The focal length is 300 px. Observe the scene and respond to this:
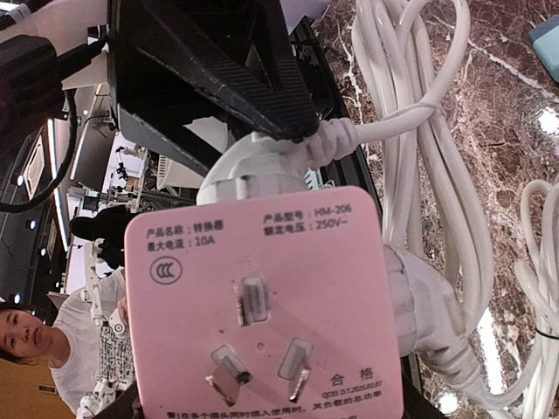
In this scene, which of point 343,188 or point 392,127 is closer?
point 343,188

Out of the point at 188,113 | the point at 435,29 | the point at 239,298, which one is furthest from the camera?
the point at 435,29

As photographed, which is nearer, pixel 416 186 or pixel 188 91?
pixel 416 186

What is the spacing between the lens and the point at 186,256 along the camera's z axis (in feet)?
0.208

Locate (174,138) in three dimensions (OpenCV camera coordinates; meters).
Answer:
(-0.039, -0.029, 0.115)

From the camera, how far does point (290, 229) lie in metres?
0.065

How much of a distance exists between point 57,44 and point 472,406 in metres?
0.359

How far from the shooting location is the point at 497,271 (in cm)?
19.2

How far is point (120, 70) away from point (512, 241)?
282mm

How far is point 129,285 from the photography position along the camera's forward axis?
0.062 meters

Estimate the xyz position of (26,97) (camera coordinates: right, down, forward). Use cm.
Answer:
(-8.8, -4.1, 7.8)

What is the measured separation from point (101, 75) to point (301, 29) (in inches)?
22.28

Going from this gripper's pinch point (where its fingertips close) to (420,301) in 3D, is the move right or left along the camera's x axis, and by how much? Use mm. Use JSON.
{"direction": "right", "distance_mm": 39}

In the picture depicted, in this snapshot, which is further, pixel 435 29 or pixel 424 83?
pixel 435 29

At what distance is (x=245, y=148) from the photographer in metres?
0.087

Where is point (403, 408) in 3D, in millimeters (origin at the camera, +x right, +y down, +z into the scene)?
(31, 46, 55)

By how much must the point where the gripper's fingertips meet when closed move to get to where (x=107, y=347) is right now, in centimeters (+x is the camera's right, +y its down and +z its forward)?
(-53.5, 39.8, 71.6)

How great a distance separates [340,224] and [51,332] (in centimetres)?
102.3

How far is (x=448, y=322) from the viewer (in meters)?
0.071

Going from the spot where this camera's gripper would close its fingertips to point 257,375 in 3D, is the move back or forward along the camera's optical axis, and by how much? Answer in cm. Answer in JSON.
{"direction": "back", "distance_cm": 3.7}

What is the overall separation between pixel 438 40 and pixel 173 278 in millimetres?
362

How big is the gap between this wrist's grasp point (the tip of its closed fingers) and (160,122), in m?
0.104

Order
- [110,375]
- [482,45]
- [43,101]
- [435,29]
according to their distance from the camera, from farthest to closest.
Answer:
[110,375]
[435,29]
[482,45]
[43,101]

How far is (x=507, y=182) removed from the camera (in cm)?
19.6

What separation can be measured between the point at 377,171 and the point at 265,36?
268 millimetres

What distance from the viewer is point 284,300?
6.1 centimetres

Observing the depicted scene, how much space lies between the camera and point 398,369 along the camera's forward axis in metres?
0.057
